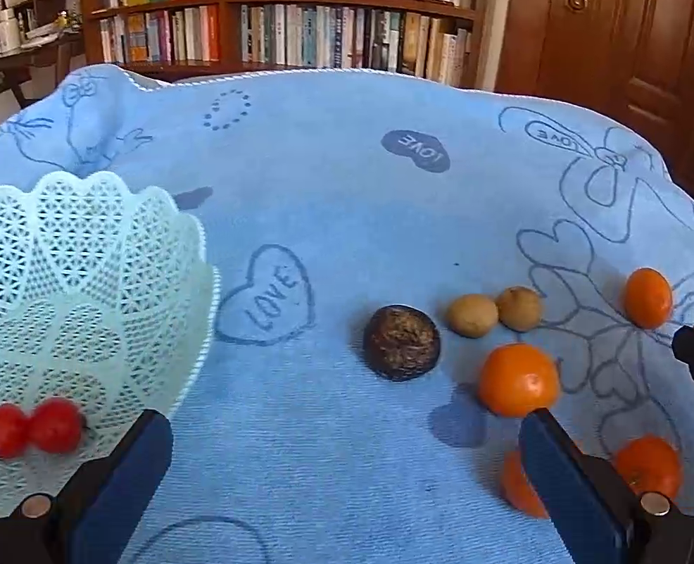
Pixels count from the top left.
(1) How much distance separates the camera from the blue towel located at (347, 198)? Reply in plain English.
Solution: Seen from the camera, the blue towel located at (347, 198) lies at a depth of 327 millimetres.
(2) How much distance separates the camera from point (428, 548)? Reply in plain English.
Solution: Seen from the camera, point (428, 548) lies at a depth of 152 millimetres.
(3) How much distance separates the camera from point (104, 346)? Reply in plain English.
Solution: Seen from the camera, point (104, 346) lies at a depth of 211 millimetres.
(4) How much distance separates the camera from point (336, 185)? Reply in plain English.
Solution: Seen from the camera, point (336, 185) lies at a depth of 340 millimetres.
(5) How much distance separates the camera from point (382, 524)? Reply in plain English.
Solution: Seen from the camera, point (382, 524) lies at a depth of 159 millimetres.
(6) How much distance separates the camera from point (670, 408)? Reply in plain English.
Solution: Seen from the camera, point (670, 408) lies at a depth of 202 millimetres.
